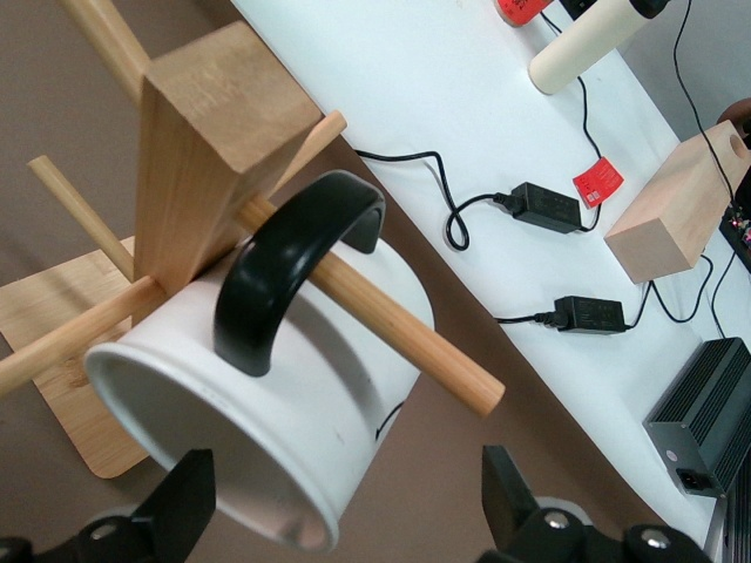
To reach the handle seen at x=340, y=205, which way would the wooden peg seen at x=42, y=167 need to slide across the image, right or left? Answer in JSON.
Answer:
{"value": "right"}
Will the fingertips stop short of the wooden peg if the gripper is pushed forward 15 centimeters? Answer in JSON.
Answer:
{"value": false}
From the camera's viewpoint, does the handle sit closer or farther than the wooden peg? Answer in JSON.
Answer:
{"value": "closer"}
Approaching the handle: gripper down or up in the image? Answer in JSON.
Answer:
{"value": "up"}
